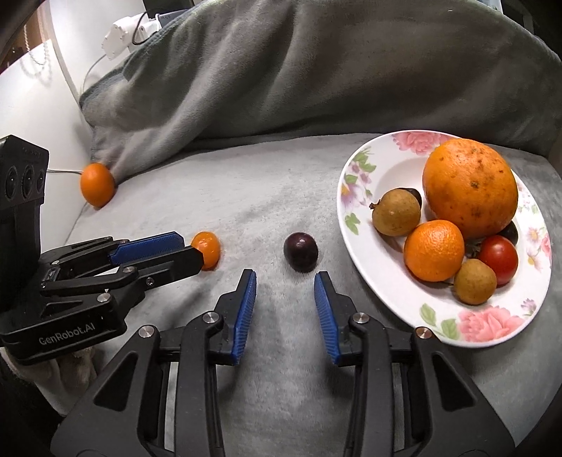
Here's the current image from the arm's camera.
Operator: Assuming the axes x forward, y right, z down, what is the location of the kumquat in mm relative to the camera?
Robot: (146, -53, 19)
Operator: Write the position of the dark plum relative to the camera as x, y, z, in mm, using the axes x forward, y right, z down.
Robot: (127, 11, 18)
